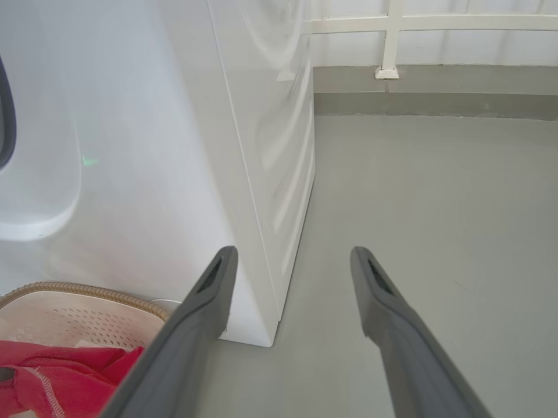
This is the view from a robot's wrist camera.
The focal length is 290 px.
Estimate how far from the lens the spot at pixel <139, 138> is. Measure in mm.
Maybe 164 mm.
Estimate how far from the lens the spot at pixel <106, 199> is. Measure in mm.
Maybe 214 mm.
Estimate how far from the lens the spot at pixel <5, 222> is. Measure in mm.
Maybe 310 mm.
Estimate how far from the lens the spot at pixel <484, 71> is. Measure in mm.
Maybe 830 mm.
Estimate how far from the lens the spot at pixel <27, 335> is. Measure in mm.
Maybe 369 mm.
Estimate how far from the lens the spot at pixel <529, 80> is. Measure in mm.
Maybe 765 mm.
